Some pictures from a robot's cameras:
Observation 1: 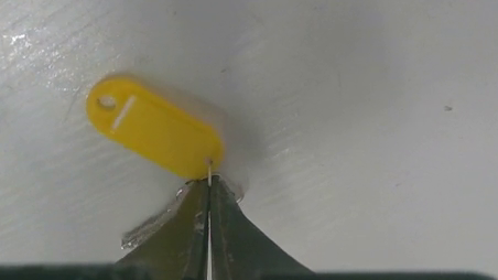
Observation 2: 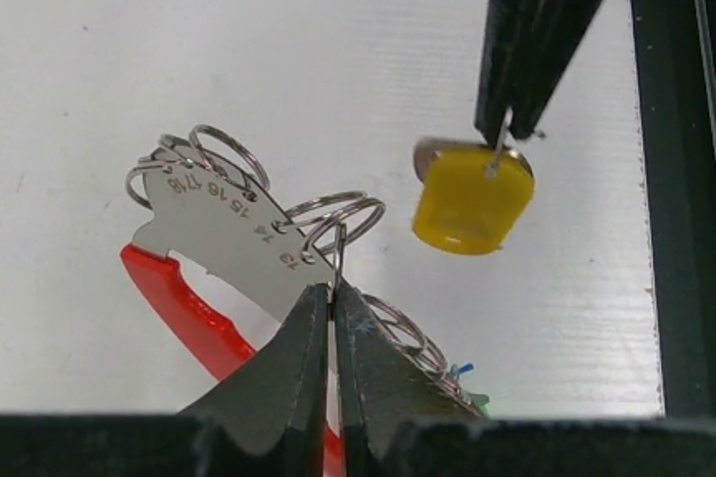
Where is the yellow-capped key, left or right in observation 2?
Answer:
right
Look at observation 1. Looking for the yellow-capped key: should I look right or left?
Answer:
left
